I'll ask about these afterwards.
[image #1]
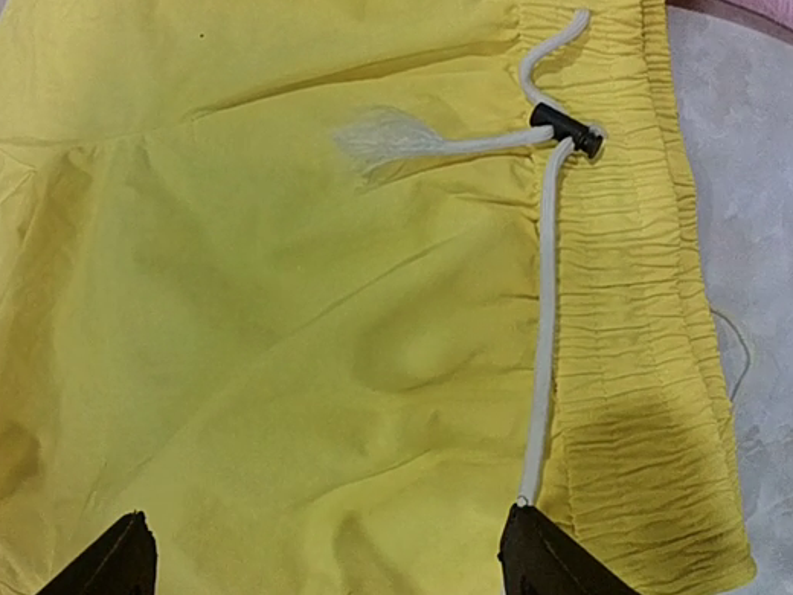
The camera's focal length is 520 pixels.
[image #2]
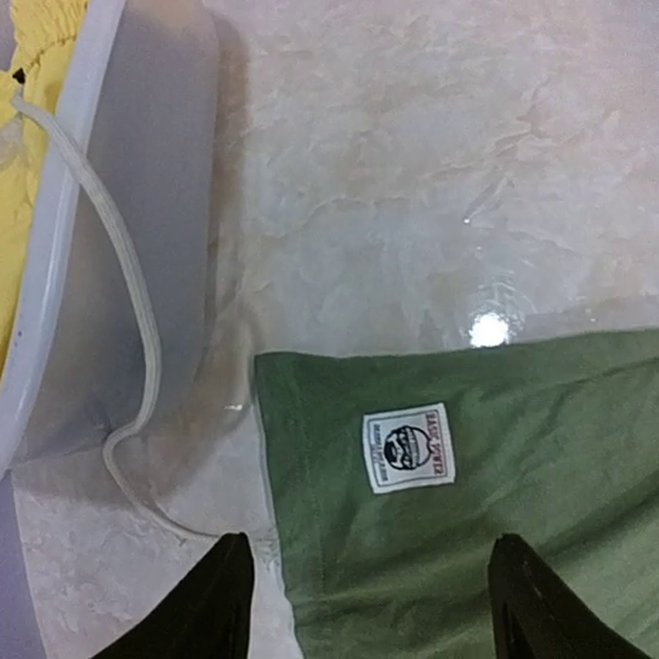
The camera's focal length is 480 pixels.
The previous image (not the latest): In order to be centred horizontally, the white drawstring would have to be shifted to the left.
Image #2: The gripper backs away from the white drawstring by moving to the right.
